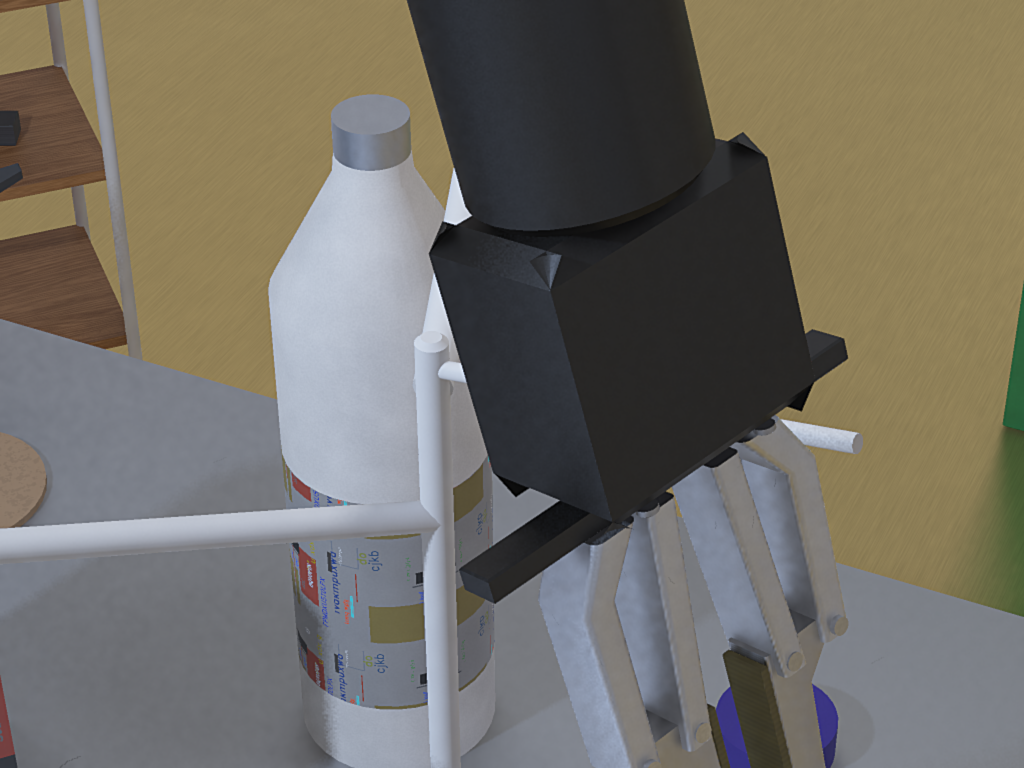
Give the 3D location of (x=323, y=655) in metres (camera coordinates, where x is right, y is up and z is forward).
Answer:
(-0.081, -0.117, 1.021)

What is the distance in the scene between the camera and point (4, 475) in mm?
1213

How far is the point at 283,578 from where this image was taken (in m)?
1.154

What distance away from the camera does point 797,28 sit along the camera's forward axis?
3.562 m

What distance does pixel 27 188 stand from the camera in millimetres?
2150

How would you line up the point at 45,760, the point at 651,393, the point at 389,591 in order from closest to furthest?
the point at 651,393
the point at 389,591
the point at 45,760

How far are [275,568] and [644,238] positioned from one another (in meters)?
0.733

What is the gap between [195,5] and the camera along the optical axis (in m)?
3.634

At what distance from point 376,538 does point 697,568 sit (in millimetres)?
242

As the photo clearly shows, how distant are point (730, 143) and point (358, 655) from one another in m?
0.577

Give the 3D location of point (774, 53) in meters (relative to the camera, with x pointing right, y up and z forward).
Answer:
(0.388, 0.489, 3.501)

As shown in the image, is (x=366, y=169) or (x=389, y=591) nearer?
(x=366, y=169)

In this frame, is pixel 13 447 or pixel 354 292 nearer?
pixel 354 292

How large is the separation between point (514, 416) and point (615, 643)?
0.053 m

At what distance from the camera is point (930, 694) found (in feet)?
3.566

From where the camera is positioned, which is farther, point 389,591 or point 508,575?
point 389,591

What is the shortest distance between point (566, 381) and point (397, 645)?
0.567m

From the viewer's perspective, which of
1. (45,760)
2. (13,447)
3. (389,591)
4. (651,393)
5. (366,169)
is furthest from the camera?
(13,447)

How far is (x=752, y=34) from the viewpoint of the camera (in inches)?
139.69

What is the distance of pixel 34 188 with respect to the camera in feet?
7.063

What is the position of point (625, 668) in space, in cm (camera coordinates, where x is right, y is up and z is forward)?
(2.3, -5.9, 49.0)

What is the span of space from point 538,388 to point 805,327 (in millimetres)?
2511

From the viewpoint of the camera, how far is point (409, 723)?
1.031 metres
